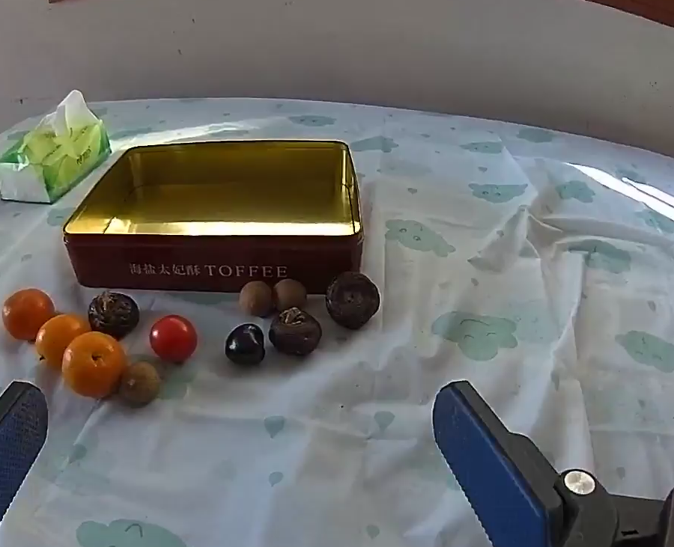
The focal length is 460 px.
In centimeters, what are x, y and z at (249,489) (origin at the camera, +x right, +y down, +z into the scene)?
(-4.1, 11.4, 22.1)

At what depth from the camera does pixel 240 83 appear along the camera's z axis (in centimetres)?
83.1

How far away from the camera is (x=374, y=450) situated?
24.3 cm

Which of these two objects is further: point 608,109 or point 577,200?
point 608,109

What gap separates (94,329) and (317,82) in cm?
65.9

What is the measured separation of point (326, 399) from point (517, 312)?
6.62 inches

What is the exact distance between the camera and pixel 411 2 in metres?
0.68

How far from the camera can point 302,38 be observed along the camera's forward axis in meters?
0.76

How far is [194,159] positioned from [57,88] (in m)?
0.76

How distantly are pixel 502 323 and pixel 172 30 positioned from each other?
0.82 metres

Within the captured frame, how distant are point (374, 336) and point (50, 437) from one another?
0.22 m

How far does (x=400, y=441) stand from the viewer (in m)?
0.25

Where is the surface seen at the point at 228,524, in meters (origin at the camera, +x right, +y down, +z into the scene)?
(-0.049, 0.128, 0.204)

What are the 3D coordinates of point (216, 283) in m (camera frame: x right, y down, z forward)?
(-0.091, 0.008, 0.341)

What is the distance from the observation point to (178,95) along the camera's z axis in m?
0.87

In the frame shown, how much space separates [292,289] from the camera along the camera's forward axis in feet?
1.06

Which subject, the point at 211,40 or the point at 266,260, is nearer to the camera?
the point at 266,260

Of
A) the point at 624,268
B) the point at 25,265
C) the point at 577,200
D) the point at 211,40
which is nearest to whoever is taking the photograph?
the point at 25,265

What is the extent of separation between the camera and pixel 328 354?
0.30m

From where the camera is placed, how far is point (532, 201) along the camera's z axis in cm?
43.5

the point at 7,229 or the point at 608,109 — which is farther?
the point at 608,109

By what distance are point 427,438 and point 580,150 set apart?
55.6 cm

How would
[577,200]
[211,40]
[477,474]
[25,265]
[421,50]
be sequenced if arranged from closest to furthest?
[477,474]
[25,265]
[577,200]
[421,50]
[211,40]
